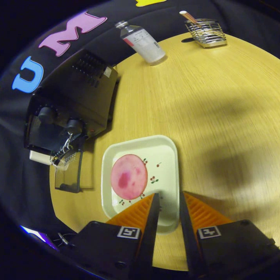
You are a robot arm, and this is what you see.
Compute the depth of the food at (129, 176) in camera coordinates. Answer in inches.
Answer: Somewhere near 7.7 inches.
Give the depth of the table at (227, 116) relative to the camera. Answer in inches.
Answer: 5.3 inches from the camera.
camera-to-toaster oven at (72, 101) minus camera-to-pixel (257, 192)? Answer in inches.
Answer: The toaster oven at (72, 101) sits 4.7 inches further back.
I need to know if pixel (189, 170) is closer than 10 inches to the camera. Return a boolean.
Answer: True
Roughly how far is the table at (227, 116) from the toaster oven at (72, 101) in the actual scene? Answer in inches.
Answer: It's about 10.1 inches.
Is the square plate at (165, 155) less than 20 inches away from where the picture was taken? Return a boolean.
Answer: True
Could you estimate how far pixel (232, 106) is from the camera? Answer in inches.
Answer: Depth: 5.2 inches.
Report the depth value at pixel (168, 96). Answer in inches.
Answer: Pixel (168, 96) sits about 8.4 inches away.
